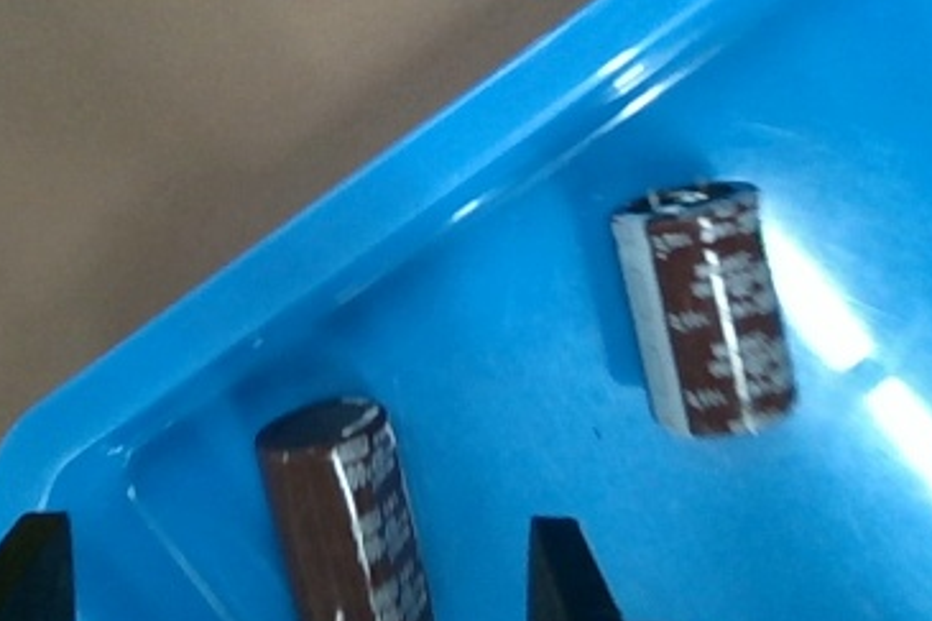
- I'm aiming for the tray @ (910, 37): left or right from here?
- It's right for the tray @ (910, 37).
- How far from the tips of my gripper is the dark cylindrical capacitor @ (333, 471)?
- My estimate: 3.9 cm.
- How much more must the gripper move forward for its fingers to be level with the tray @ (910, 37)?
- Around 5.1 cm to go.
